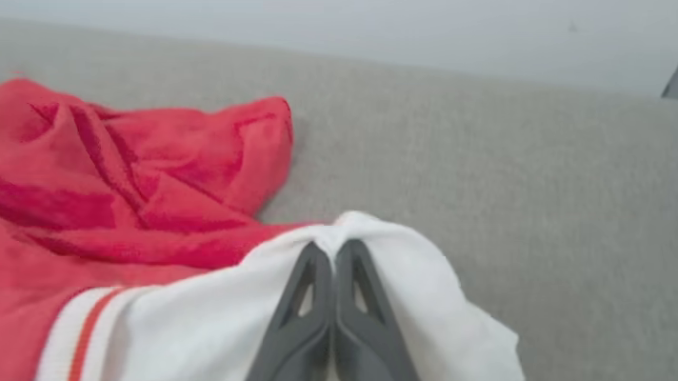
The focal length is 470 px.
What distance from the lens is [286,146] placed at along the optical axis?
28.3 centimetres

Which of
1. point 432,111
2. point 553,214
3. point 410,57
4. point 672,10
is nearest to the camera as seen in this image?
point 553,214

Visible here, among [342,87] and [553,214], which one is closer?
[553,214]

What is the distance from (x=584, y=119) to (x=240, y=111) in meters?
0.226

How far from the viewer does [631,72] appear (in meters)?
0.481

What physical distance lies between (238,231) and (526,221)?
157mm

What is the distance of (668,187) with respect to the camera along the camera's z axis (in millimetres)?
280

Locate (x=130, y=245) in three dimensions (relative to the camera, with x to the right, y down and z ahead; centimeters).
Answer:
(-9.8, 2.6, 21.9)

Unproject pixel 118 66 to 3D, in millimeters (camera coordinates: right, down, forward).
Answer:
(-186, -104, 387)

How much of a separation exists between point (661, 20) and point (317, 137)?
1.167 feet

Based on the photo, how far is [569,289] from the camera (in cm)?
24.2

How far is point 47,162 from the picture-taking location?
0.245m

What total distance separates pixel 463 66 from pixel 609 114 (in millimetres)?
222

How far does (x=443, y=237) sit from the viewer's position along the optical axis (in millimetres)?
261

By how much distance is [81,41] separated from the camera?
0.420 m

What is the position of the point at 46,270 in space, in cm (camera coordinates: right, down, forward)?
(-12.1, 3.3, 19.0)

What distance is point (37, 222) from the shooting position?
241 mm

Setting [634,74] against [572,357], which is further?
[634,74]

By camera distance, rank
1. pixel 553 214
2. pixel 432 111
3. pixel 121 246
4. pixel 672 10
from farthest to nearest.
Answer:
pixel 672 10 > pixel 432 111 > pixel 553 214 > pixel 121 246

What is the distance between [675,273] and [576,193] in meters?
0.062

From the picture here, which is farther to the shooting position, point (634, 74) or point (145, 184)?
point (634, 74)

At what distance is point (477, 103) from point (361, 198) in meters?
0.118

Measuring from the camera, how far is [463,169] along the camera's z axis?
29.1 centimetres
